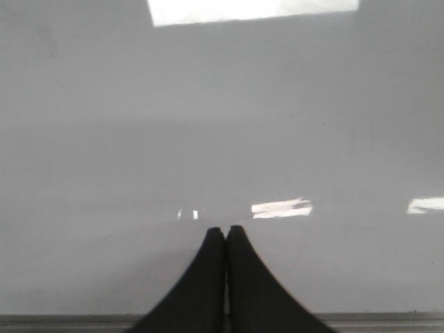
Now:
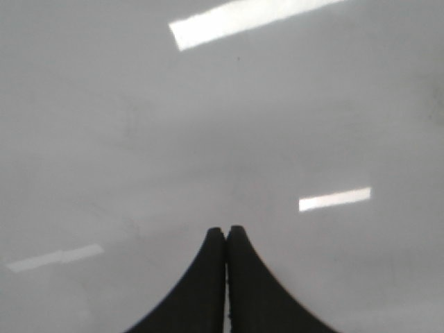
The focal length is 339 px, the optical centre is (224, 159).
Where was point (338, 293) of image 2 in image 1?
[283, 169]
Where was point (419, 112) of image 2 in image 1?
out of view
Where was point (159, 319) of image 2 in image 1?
on the gripper
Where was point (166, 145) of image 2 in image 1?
out of view
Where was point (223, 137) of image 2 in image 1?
out of view
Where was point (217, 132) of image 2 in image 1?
out of view
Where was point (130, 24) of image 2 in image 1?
out of view
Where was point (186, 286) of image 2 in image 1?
on the gripper
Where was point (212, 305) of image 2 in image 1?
on the gripper
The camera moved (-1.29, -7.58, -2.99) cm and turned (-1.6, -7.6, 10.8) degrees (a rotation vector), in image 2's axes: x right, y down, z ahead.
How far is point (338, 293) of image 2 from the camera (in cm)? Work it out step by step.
In image 1: (283, 169)
Lens distortion: small
Without the rotation = (283, 169) rotated by (1.6, 7.6, -10.8) degrees = (330, 144)
Shift in y = 144 − 293 = -149 px
Pixels from centre = 144 − 159 = -15 px
Depth = (focal length × move down − pixels from centre × move ahead) / shift = (339 × (-7.58) − (-15) × (-2.99)) / (-149) = (-2569.62 − 44.85) / (-149) = -2614.47 / (-149) = 17.5 cm
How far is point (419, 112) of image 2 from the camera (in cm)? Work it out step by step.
In image 1: out of view, so can't triangulate
Depth by eye ≈ 17.3 cm
